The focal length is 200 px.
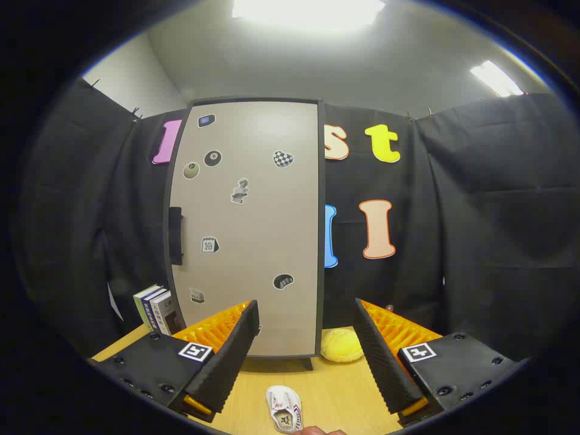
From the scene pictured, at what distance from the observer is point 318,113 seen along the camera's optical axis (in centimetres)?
45.0

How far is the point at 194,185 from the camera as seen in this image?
43.0cm

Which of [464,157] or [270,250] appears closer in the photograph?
[270,250]

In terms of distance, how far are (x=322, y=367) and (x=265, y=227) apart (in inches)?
23.97

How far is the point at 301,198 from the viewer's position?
0.435m

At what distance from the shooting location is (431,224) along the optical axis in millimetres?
840

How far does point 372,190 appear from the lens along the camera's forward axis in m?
0.981

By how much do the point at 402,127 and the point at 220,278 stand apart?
1.286 meters

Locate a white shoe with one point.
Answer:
[284, 408]

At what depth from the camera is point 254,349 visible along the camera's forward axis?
44.2 centimetres

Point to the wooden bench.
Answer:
[336, 393]

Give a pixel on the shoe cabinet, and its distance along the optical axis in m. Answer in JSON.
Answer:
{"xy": [249, 223], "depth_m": 0.432}

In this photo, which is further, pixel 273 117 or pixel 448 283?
pixel 448 283

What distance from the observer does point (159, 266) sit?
84.7 cm

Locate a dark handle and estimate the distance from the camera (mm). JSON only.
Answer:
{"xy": [176, 235], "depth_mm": 390}

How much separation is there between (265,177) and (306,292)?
320 millimetres

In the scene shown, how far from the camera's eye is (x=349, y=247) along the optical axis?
0.979 meters

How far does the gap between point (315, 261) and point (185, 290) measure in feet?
1.115

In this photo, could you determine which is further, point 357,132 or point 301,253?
point 357,132

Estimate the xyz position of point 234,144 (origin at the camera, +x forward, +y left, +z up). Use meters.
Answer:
(0.437, 0.138, 0.201)

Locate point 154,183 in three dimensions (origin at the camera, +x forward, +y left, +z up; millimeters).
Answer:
(895, 756, 222)
